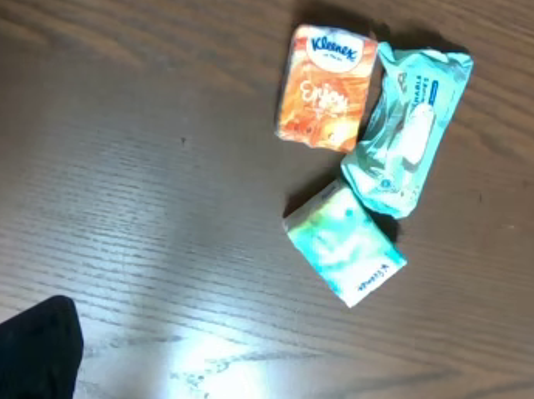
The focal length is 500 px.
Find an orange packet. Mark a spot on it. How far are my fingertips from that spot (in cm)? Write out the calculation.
Where the fingertips would meet: at (315, 327), depth ≈ 9.5 cm
Orange packet: at (335, 54), depth ≈ 31.1 cm
Ahead = object depth − fingertip depth = 31.1 − 9.5 = 21.6 cm
Right of the fingertips ≈ 1.0 cm
Down from the fingertips ≈ -9.2 cm
Distance = √(ahead² + right² + down²) = √(21.6² + 1.0² + (-9.2)²) = 23.5 cm
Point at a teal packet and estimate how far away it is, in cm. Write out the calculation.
Pixel: (427, 73)
Edges: (376, 210), (428, 49)
Apparent span = √((428 − 376)² + (210 − 49)²) = 169 px
Actual span ≈ 11.1 cm
Depth = focal length × actual span ÷ apparent span = 500 × 11.1 ÷ 169 = 32.8 cm
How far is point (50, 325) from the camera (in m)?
0.089
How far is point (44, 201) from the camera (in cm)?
32.3
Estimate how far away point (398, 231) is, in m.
0.375
